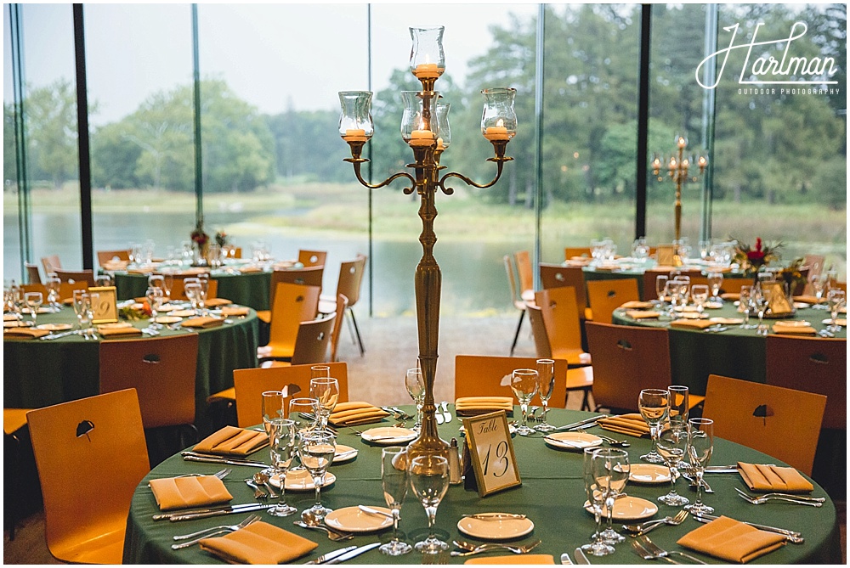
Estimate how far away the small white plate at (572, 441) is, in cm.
260.4
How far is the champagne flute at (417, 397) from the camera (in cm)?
256.6
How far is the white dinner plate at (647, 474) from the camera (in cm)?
228.1
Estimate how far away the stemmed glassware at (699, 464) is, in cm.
204.3
